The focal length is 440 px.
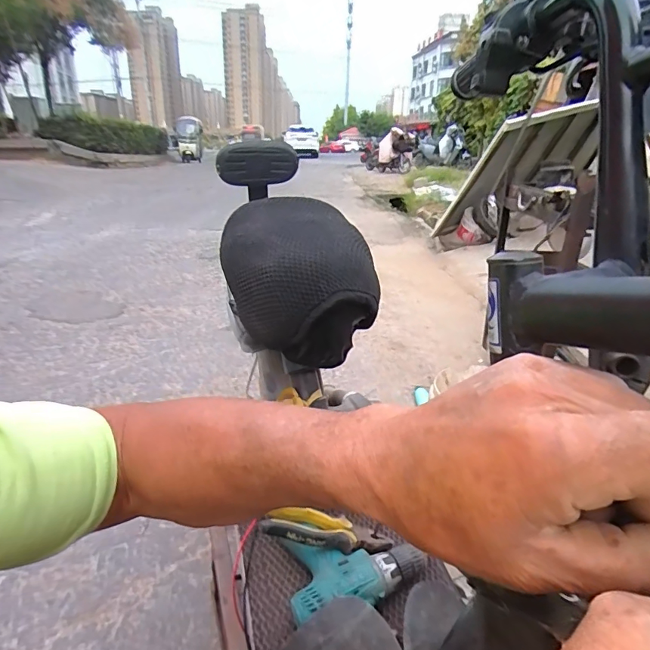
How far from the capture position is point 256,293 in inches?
22.74

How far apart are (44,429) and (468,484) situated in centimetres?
26.3

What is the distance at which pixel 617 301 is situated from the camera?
0.578ft

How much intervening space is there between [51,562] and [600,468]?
1300mm

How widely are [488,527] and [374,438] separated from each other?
0.212ft

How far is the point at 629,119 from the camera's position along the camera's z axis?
25.6 centimetres

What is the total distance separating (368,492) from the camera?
19.4 centimetres

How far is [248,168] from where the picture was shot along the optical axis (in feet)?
3.321

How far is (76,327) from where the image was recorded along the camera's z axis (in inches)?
95.54

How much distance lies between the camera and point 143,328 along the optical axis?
242.5 centimetres

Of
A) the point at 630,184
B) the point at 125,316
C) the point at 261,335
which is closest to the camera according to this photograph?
the point at 630,184

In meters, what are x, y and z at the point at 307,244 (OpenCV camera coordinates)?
(-0.022, -0.102, 0.562)

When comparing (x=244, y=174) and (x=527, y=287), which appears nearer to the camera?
(x=527, y=287)

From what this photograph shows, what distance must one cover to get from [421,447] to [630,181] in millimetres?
205

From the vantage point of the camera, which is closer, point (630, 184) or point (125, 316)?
point (630, 184)

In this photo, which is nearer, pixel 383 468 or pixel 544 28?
pixel 383 468

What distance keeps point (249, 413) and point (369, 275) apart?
1.092ft

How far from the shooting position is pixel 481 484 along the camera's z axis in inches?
5.89

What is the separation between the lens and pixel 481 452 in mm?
151

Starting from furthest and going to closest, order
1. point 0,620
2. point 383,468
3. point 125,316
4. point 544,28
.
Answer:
point 125,316
point 0,620
point 544,28
point 383,468

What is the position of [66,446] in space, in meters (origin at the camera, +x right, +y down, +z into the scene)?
(-0.166, 0.078, 0.284)

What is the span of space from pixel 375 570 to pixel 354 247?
0.414 metres

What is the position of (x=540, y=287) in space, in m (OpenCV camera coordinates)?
(0.098, -0.017, 0.201)
